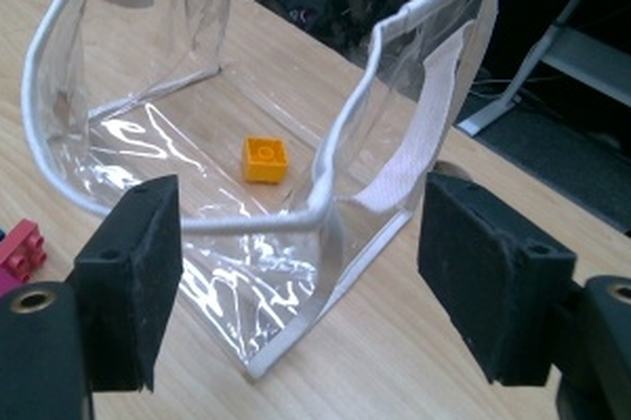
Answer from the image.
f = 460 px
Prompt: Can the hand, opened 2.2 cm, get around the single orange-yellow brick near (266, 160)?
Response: Nope

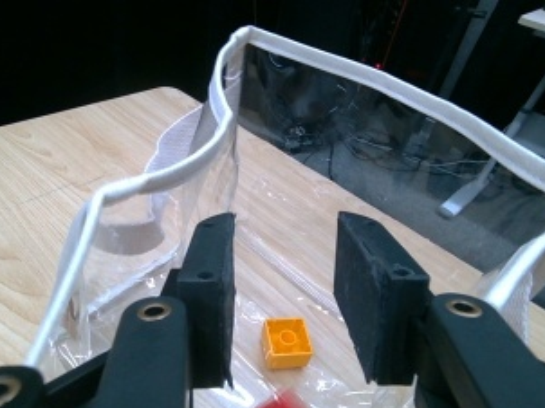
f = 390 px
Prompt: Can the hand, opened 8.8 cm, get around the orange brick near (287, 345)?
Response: Yep

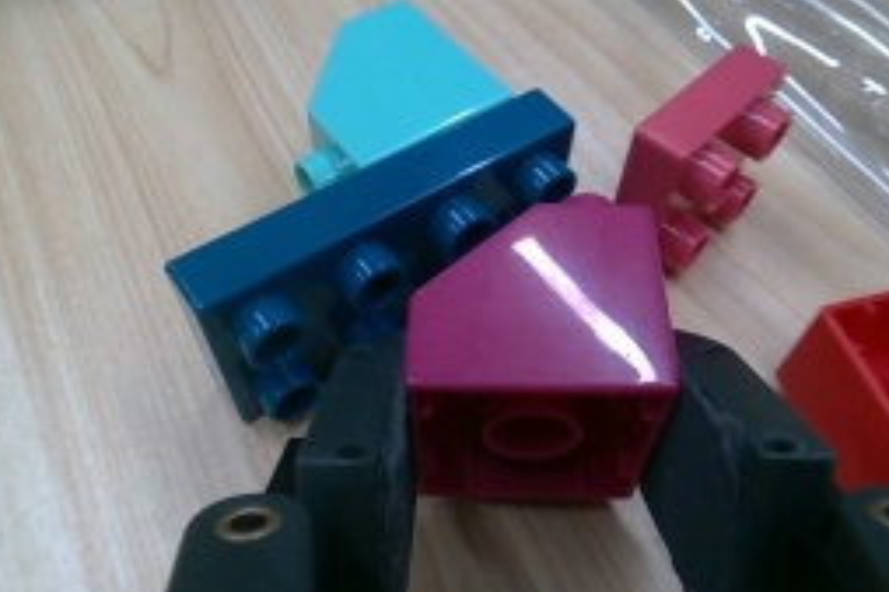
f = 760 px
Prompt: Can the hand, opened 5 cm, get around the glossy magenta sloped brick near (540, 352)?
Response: Yep

